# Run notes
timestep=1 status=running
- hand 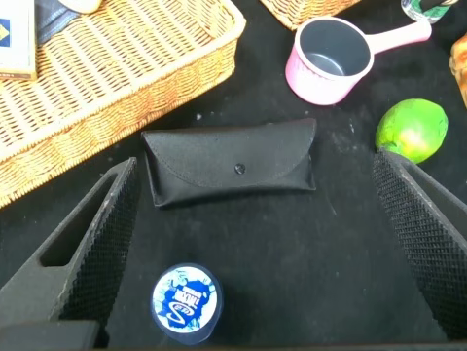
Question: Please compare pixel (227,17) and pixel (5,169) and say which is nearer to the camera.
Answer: Pixel (5,169)

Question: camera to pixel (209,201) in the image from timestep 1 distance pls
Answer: 30.9 cm

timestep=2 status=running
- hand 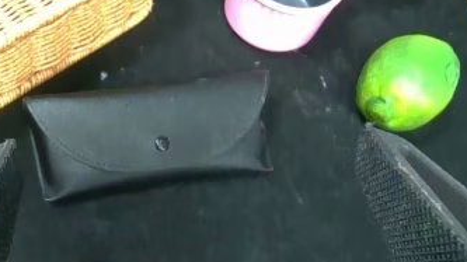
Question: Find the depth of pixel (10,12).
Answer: 34.2 cm

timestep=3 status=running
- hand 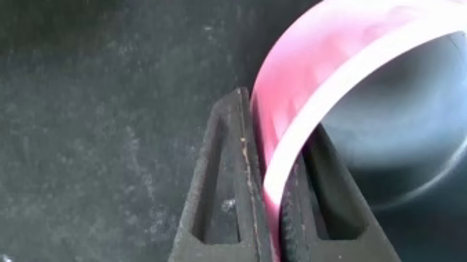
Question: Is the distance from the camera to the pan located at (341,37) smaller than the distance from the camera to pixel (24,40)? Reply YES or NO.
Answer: YES

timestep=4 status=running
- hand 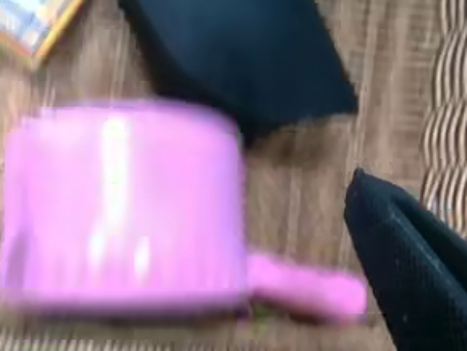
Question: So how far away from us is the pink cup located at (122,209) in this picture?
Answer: 14.4 cm

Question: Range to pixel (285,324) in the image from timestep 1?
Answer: 27.7 cm

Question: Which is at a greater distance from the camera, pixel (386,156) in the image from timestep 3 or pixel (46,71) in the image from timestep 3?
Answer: Pixel (386,156) in the image from timestep 3

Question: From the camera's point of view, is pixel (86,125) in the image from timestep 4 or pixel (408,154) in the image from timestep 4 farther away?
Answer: Pixel (408,154) in the image from timestep 4

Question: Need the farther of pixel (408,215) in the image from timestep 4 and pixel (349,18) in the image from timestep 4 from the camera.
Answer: Pixel (349,18) in the image from timestep 4

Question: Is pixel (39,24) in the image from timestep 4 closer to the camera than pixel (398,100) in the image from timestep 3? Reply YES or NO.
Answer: NO

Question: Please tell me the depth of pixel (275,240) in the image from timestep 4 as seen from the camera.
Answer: 24.7 cm

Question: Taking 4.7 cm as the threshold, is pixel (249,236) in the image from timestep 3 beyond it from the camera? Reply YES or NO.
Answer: YES

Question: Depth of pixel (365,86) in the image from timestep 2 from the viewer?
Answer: 36.1 cm

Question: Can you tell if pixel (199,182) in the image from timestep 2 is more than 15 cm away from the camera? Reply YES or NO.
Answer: YES

